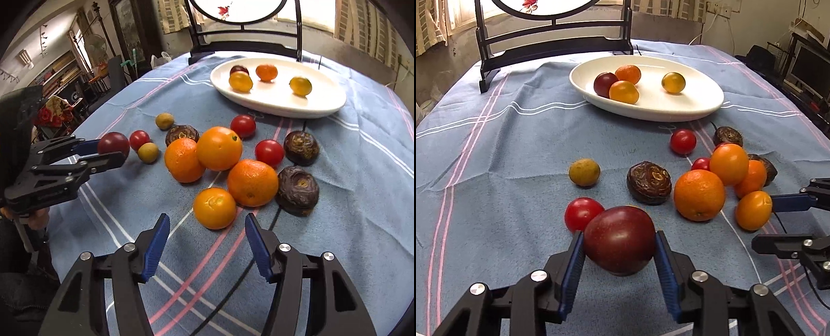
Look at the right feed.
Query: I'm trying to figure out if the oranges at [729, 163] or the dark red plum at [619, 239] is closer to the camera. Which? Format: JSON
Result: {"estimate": "dark red plum"}
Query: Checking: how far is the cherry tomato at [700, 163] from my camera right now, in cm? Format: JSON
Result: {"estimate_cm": 19.7}
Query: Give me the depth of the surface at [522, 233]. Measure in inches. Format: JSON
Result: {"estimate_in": 6.0}
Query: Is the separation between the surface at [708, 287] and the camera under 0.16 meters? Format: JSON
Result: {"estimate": true}
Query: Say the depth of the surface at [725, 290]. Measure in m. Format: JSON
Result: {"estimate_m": 0.063}
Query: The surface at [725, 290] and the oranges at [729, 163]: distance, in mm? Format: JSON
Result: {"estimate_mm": 126}
